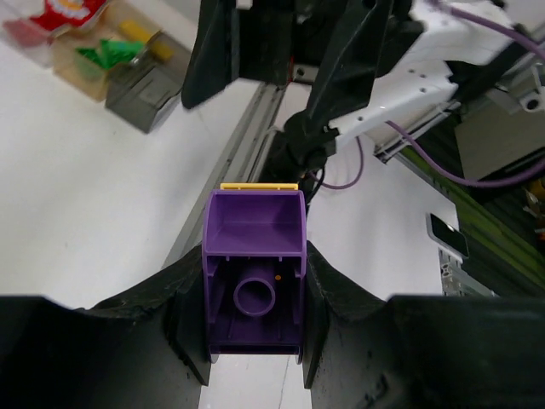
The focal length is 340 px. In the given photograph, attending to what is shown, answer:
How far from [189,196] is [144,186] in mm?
67

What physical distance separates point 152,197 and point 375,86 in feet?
1.209

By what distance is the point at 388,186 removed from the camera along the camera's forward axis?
832 mm

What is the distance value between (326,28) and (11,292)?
0.386m

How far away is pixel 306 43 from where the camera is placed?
24.5 centimetres

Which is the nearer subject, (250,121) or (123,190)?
(123,190)

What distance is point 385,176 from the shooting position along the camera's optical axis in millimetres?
843

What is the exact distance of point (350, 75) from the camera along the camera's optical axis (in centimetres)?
20.6

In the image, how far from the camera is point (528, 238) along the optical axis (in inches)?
148.46

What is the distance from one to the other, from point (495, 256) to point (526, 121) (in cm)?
136.7

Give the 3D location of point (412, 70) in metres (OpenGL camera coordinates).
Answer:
(0.209, 0.205, -0.495)

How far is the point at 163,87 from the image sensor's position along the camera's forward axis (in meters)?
0.577

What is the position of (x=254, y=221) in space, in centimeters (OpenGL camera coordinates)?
(-0.7, -0.5, -12.6)

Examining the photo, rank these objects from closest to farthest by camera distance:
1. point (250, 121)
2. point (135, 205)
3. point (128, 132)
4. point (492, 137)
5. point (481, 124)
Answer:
point (135, 205), point (128, 132), point (250, 121), point (492, 137), point (481, 124)

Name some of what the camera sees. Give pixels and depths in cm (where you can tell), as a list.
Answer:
- purple lego (254,290): 11.8 cm
- yellow lego (259,185)

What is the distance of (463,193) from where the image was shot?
335.9cm

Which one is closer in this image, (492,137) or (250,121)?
(250,121)

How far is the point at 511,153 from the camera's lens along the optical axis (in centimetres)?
319.0
